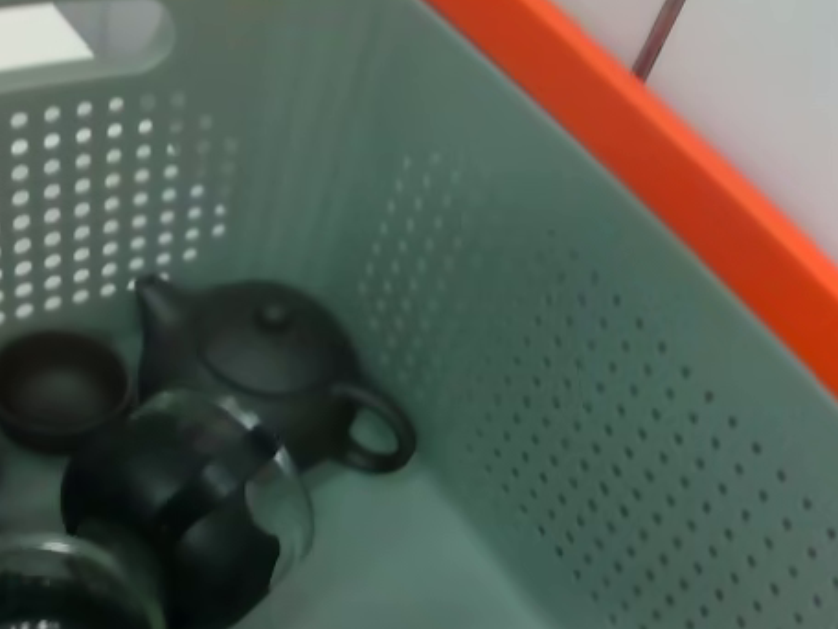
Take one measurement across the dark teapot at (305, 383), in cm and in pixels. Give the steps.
Actual size ~ 10.8 cm
Edge pixels: (141, 308), (413, 432)
Size in pixels = sqrt((413 - 141)**2 + (432 - 308)**2) = 299 px
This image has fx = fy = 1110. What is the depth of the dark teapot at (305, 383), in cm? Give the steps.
Distance from the camera = focal length * actual size / size in pixels = 1110 * 10.8 / 299 = 40.1 cm
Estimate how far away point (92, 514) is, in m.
0.334
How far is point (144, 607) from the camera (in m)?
0.322
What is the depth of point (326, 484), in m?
0.419
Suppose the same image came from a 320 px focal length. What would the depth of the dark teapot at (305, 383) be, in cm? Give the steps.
Distance from the camera = focal length * actual size / size in pixels = 320 * 10.8 / 299 = 11.6 cm
